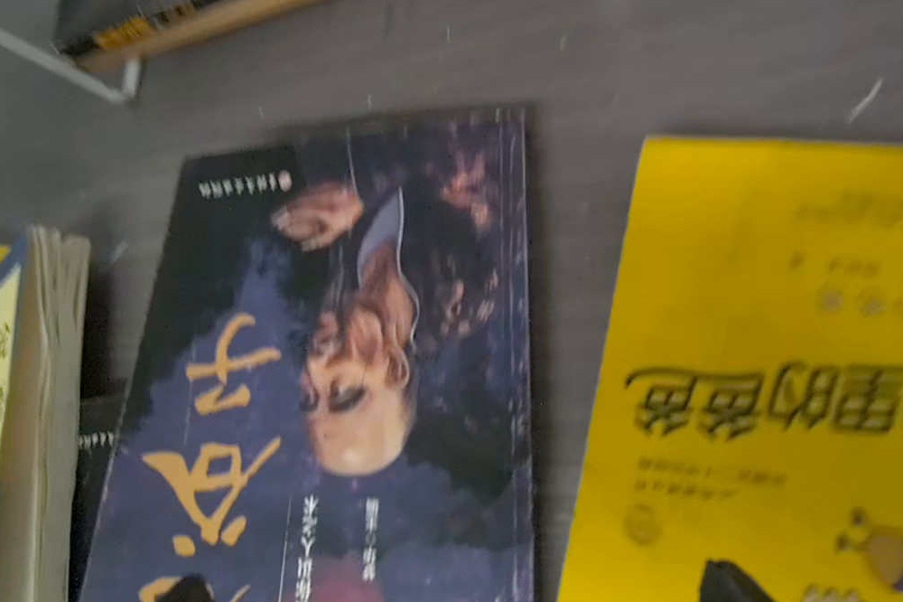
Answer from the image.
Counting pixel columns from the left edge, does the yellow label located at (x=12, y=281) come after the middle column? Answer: no
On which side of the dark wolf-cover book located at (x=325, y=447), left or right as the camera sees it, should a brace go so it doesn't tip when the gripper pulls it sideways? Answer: right
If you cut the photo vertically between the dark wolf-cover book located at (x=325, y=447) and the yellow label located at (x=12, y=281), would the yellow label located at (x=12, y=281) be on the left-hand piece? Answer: yes
